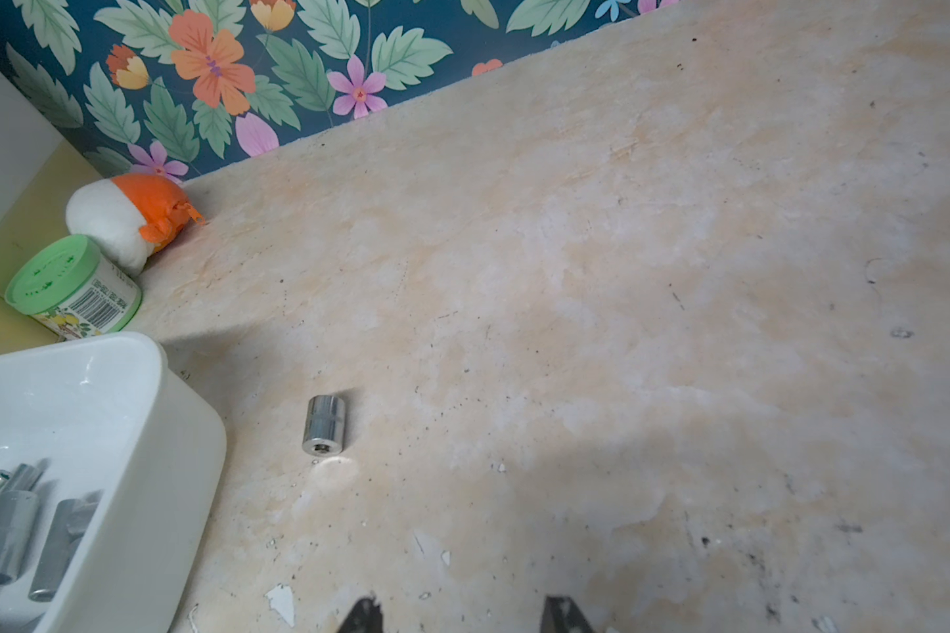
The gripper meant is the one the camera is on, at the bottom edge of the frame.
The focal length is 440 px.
1. What's the fingertip-to-target distance if the target is the green-lidded jar @ (x=68, y=287)? Use metres. Reply in plain English.
The green-lidded jar @ (x=68, y=287) is located 0.369 metres from the end effector's fingertips.
